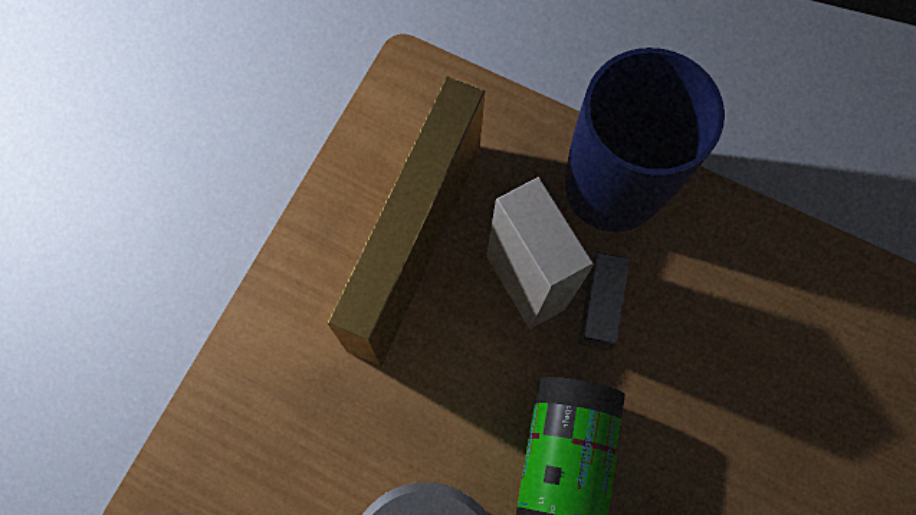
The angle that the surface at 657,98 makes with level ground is 88°.
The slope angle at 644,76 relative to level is 89°.
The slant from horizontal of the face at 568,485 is 5°.
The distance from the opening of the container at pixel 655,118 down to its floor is 10.3cm.
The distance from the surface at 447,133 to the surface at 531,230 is 7.9cm.
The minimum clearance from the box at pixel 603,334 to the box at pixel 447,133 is 9.5cm.
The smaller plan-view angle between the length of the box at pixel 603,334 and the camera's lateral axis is 79°.
